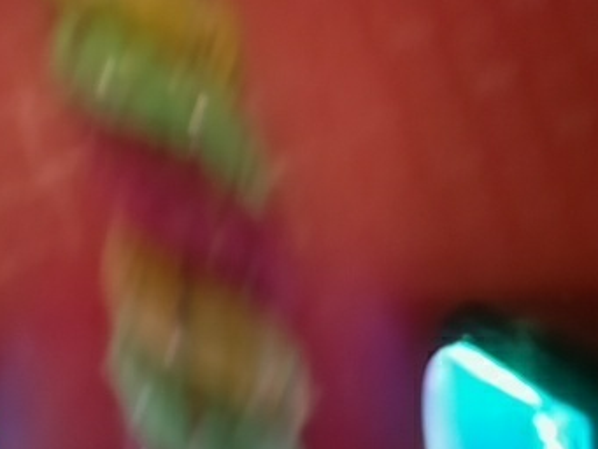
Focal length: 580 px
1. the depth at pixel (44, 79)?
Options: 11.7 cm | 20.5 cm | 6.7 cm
6.7 cm
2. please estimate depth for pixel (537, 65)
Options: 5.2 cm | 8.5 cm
8.5 cm
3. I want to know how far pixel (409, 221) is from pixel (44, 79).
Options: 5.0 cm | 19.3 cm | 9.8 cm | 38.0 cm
5.0 cm
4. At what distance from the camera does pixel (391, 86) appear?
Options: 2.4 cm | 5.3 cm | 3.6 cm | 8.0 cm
8.0 cm
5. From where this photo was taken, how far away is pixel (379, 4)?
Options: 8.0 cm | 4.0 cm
8.0 cm
